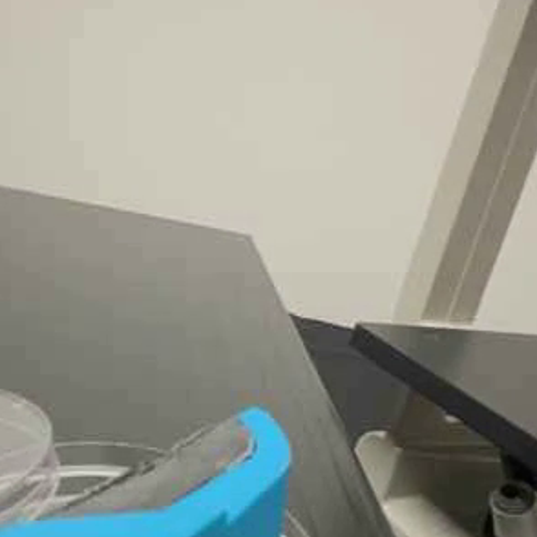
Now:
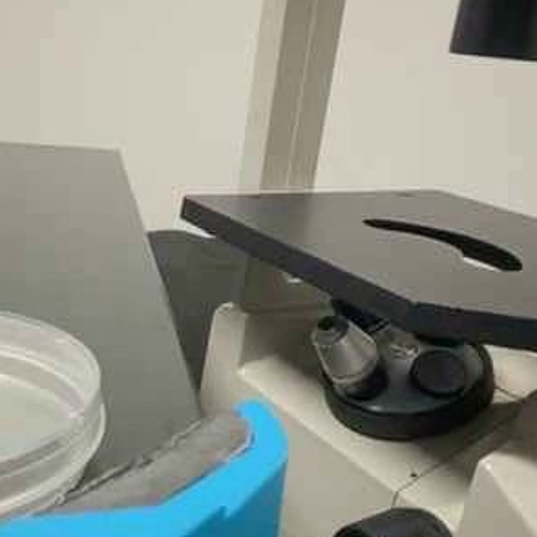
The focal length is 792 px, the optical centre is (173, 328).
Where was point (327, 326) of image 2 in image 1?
[512, 494]
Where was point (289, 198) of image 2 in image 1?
[457, 335]
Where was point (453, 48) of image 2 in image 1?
out of view
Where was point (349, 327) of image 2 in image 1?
[536, 500]
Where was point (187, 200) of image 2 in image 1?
[360, 327]
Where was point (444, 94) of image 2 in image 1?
out of view
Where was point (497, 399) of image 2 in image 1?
out of view
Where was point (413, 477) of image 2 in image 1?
out of view
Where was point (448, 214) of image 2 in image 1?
out of view
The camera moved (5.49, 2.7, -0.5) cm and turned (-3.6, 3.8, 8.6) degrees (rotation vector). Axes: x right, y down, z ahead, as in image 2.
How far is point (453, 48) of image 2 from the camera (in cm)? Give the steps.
In image 1: out of view, so can't triangulate
Depth ≈ 32.8 cm
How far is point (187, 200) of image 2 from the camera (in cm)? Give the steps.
In image 1: (360, 327)
Lens distortion: small
With the camera's turn undone = (360, 327) rotated by (3.6, -3.8, -8.6) degrees = (300, 254)
Shift in x = 300 - 187 = 113 px
Pixels from centre = 300 - 173 = 127 px
Depth = (focal length * move right - pixels from centre * move ahead) / shift = (792 * 5.49 - 127 * (-0.5)) / 113 = (4348.08 - (-63.5)) / 113 = 4411.58 / 113 = 39.0 cm
